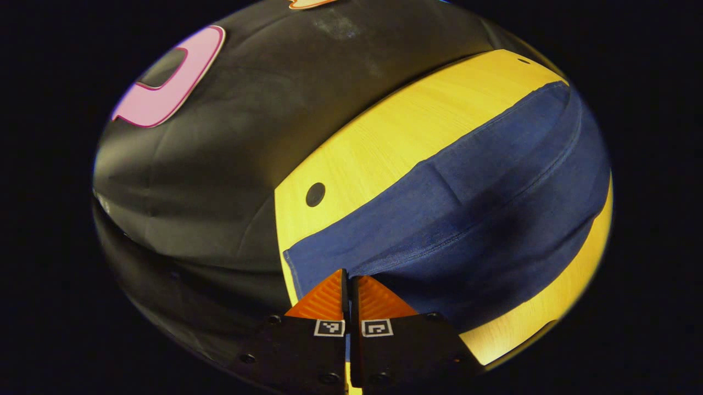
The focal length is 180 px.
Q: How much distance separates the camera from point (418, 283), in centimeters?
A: 15.0
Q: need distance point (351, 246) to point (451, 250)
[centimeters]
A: 12.7
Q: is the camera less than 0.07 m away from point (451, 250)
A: No.
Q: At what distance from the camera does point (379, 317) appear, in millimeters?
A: 76
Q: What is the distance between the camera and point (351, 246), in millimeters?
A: 225
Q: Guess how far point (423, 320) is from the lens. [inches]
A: 2.4
